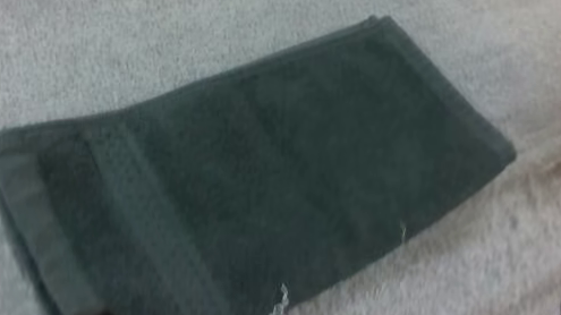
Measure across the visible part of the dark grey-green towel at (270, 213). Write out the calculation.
True size ≈ 13.3 cm
Edges: (203, 80), (312, 296)
Size in pixels = √((312 − 203)² + (296 − 80)²) = 242 px
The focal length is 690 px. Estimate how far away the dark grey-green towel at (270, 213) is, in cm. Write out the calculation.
Depth = focal length × true size / size in pixels = 690 × 13.3 / 242 = 37.9 cm
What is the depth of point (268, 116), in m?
0.391
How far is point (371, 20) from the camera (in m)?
0.455
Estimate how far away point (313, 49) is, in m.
0.425
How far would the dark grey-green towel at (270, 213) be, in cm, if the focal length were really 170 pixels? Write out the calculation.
Depth = focal length × true size / size in pixels = 170 × 13.3 / 242 = 9.3 cm
